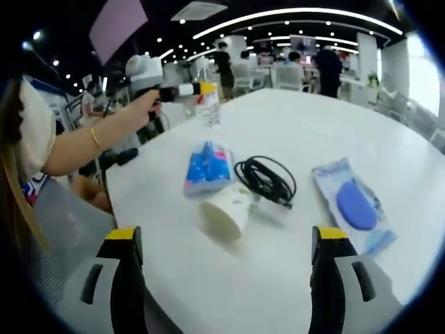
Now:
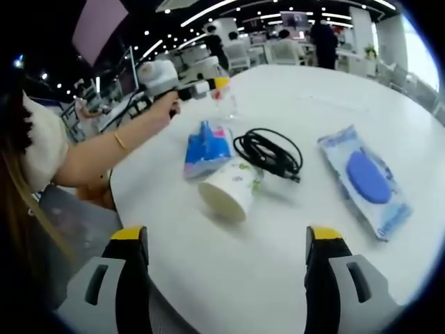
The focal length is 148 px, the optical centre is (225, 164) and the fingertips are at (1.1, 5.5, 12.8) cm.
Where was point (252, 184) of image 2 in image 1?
[249, 208]
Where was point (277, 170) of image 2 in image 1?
[272, 196]
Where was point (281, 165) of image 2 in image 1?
[277, 193]
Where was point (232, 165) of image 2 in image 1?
[233, 189]
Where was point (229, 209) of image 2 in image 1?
[227, 228]
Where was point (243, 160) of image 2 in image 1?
[242, 185]
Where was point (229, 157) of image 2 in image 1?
[229, 180]
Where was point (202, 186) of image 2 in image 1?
[203, 205]
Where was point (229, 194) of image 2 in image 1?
[228, 215]
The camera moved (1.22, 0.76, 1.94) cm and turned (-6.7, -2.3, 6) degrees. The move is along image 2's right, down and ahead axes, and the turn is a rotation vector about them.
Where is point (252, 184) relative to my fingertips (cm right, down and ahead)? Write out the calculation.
In image 1: (249, 208)
Lens distortion: small
Without the rotation = (249, 208) rotated by (6.7, 2.3, -6) degrees = (258, 187)
Disparity in x = 258 - 252 = 6 px, too small to triangulate
Depth ~ 17.4 cm
Right of the camera ~ 3.2 cm
Down from the camera ~ 2.5 cm
From the fingertips = (right, down, depth) - fingertips = (3.2, 2.5, 17.4) - (1.1, 5.5, 12.8) = (2.1, -3.0, 4.6) cm
Would closing now pinch that exact spot? no
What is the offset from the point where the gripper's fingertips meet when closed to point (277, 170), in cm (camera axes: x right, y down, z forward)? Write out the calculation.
In image 1: (272, 196)
Lens distortion: small
Without the rotation = (272, 196) rotated by (6.7, 2.3, -6) degrees = (280, 173)
Disparity in x = 280 - 277 = 3 px, too small to triangulate
Depth ~ 17.5 cm
Right of the camera ~ 6.5 cm
Down from the camera ~ 0.7 cm
From the fingertips = (right, down, depth) - fingertips = (6.5, 0.7, 17.5) - (1.1, 5.5, 12.8) = (5.4, -4.8, 4.7) cm
Would closing now pinch that exact spot? no
